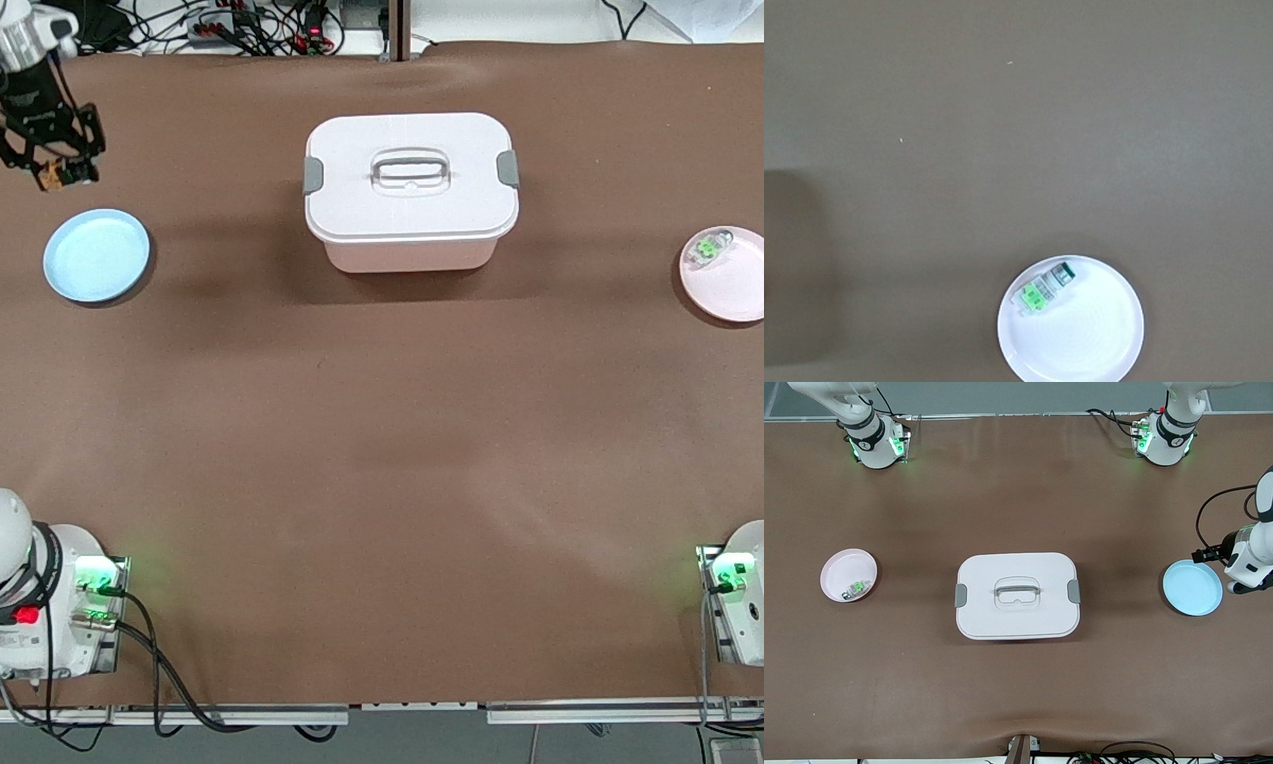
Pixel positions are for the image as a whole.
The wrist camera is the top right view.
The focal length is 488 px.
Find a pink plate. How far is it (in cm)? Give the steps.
Position in the image: (1087, 352)
Edge pixels: (997, 326), (1144, 326)
Size in the image = 1144 - 997 = 147 px
Actual size ≈ 18.6 cm
Depth = focal length × actual size / size in the image = 488 × 18.6 / 147 = 61.7 cm
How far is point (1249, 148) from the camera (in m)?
0.59
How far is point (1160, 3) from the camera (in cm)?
58.1
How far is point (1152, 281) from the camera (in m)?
0.62
